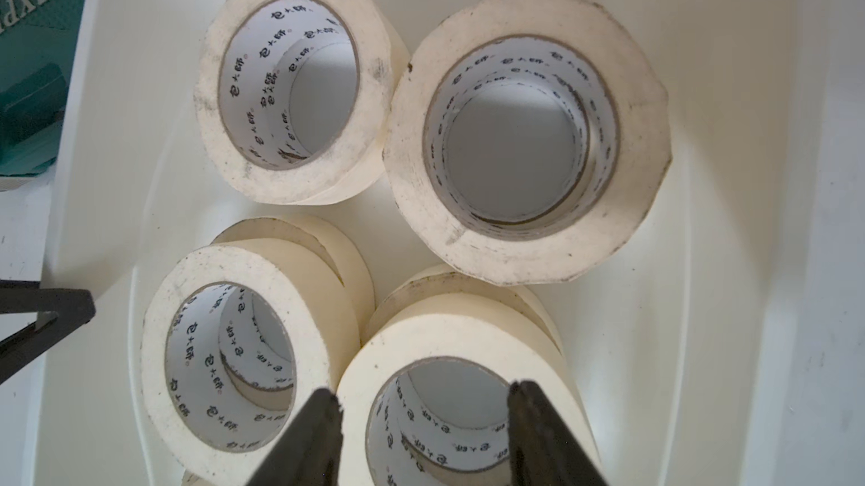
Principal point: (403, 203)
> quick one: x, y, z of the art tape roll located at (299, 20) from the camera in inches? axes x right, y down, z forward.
(-2.4, -3.5, 8.0)
